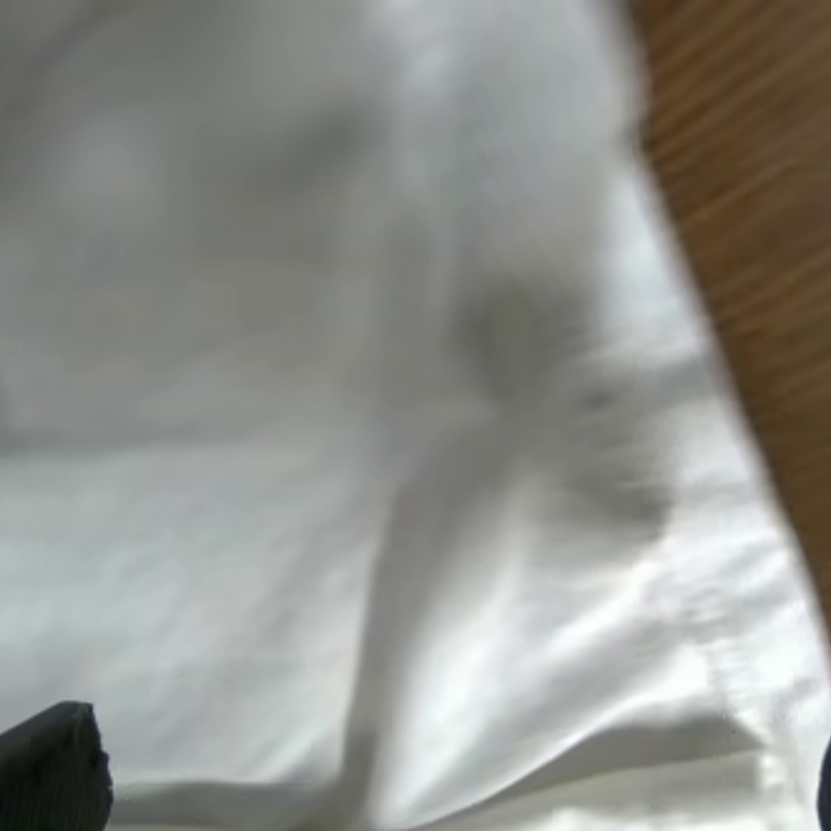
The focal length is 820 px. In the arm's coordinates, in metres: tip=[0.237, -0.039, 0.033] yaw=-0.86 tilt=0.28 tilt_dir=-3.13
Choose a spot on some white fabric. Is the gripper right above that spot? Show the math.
White fabric: pixel (202, 423)
Going straight down, the gripper lands at: (516, 505)
Offset right in the picture ~ -0.052 m
Offset up in the picture ~ 0.009 m
Picture right, in the arm's axes = (cos(yaw), sin(yaw)) = (cos(-0.86), sin(-0.86)) = (0.652, -0.758)
Picture up, in the arm's axes = (-sin(yaw), cos(yaw)) = (0.758, 0.652)
Move = offset right * picture right + offset up * picture up = -0.052 * (0.652, -0.758) + 0.009 * (0.758, 0.652) = (-0.027, 0.045) m
Target = tip + move = (0.237, -0.039) + (-0.027, 0.045) = (0.210, 0.006) m
Length of the move = sqrt((-0.027)**2 + 0.045**2) = 0.052 m
Lined up (within 0.02 m)? 0.052 >= 0.02, so no
